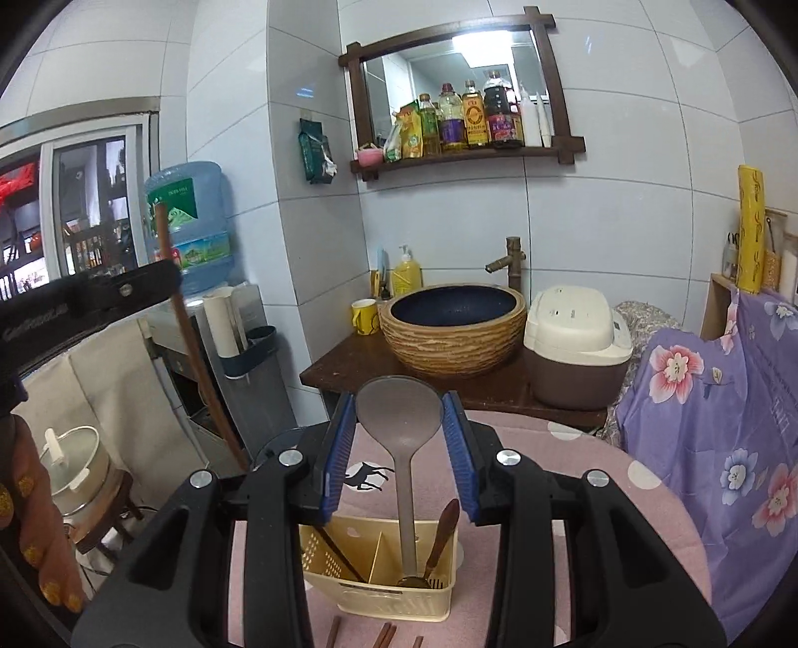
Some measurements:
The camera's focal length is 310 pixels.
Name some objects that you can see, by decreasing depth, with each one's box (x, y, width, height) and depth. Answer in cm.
1. yellow mug: [352, 299, 28, 36], 103.4 cm
2. yellow soap bottle: [392, 245, 30, 51], 103.3 cm
3. blue water jug: [145, 162, 89, 134], 63.8 cm
4. white and brown rice bin: [523, 286, 109, 125], 46.8 cm
5. fork with wooden handle: [398, 498, 62, 90], 21.0 cm

